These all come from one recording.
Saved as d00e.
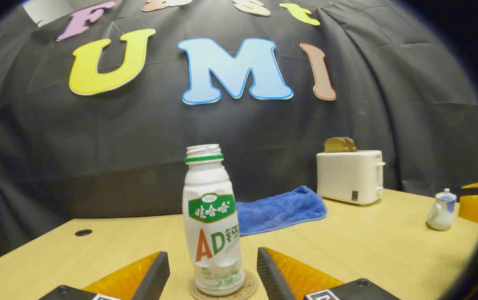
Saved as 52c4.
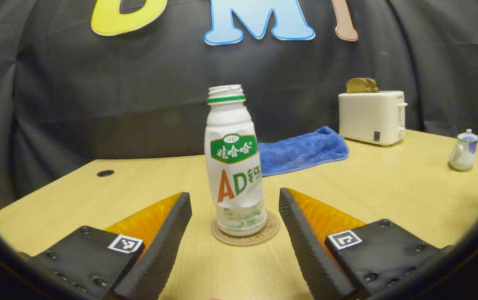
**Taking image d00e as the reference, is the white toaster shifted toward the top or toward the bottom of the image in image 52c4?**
Toward the top.

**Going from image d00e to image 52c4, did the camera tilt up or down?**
Down.

